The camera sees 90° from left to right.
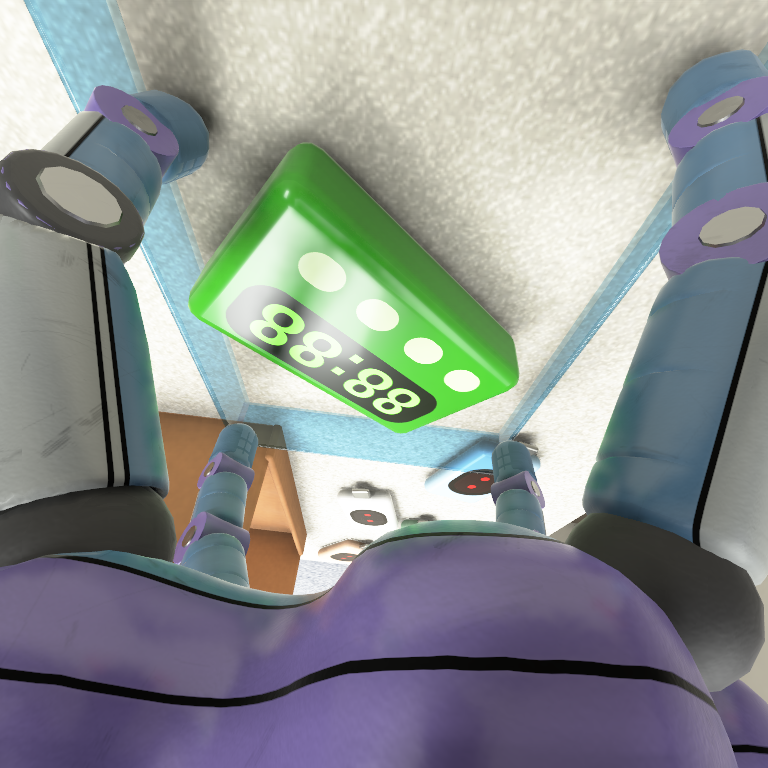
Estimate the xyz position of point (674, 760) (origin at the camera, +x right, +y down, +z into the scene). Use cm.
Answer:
(1.7, 2.3, 2.3)

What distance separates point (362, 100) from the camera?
4.67 inches

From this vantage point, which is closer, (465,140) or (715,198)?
(715,198)

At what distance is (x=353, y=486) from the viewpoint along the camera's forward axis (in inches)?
14.64

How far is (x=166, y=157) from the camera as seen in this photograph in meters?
0.099

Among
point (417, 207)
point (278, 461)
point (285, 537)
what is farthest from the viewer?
point (285, 537)

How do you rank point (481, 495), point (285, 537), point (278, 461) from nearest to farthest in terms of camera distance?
point (278, 461) → point (481, 495) → point (285, 537)

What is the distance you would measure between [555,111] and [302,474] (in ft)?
1.052

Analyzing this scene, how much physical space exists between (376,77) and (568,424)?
0.220m

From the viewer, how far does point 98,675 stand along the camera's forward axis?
0.036m

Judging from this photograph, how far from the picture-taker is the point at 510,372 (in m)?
0.169

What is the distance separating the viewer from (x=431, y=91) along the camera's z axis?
0.115 metres

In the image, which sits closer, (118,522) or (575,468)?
(118,522)

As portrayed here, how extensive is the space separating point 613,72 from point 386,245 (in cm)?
7.9

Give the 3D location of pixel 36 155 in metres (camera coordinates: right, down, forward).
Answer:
(-0.061, -0.040, 0.068)

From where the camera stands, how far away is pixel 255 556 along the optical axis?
503mm

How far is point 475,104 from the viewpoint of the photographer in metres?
0.117

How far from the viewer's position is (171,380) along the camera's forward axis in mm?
252

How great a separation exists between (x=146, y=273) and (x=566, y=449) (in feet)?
0.925

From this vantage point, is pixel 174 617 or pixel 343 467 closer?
pixel 174 617

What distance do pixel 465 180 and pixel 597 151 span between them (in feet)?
0.138

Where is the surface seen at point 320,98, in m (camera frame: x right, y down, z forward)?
(-0.020, -0.089, 0.119)

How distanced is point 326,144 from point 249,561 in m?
0.507
